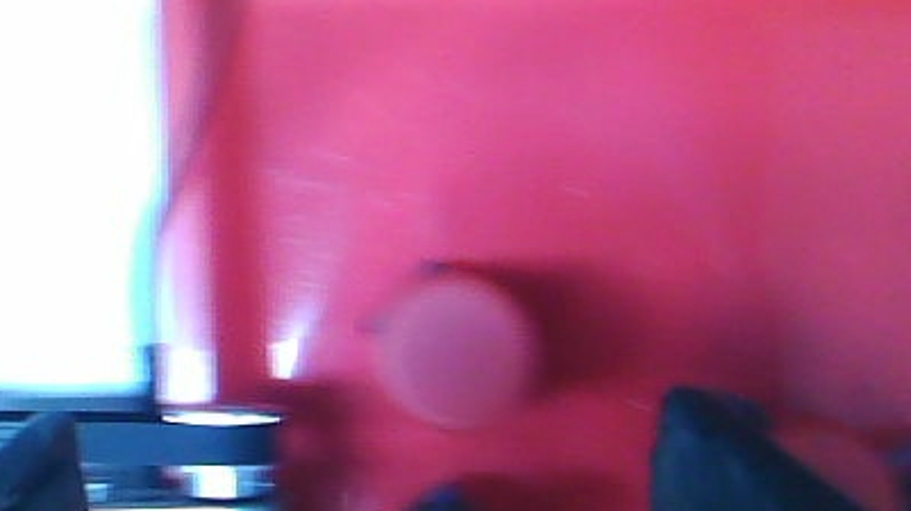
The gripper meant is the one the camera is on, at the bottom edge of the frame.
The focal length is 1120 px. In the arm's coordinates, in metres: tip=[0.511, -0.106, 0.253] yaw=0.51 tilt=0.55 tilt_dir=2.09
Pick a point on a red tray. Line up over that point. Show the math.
Red tray: at (766, 126)
Going straight down, the gripper lands at: (390, 433)
Offset right in the image: about 0.115 m
Offset up in the image: about 0.087 m
Image right, in the arm's axes = (cos(yaw), sin(yaw)) = (cos(0.51), sin(0.51)) = (0.873, 0.488)
Image up, in the arm's axes = (-sin(yaw), cos(yaw)) = (-0.488, 0.873)
Move = offset right * image right + offset up * image up = 0.115 * (0.873, 0.488) + 0.087 * (-0.488, 0.873) = (0.058, 0.132) m
New position = tip + move = (0.511, -0.106) + (0.058, 0.132) = (0.569, 0.026) m
Length of the move = sqrt(0.058^2 + 0.132^2) = 0.144 m
Lined up before moving (within 0.02 m)? 0.144 >= 0.02, so no
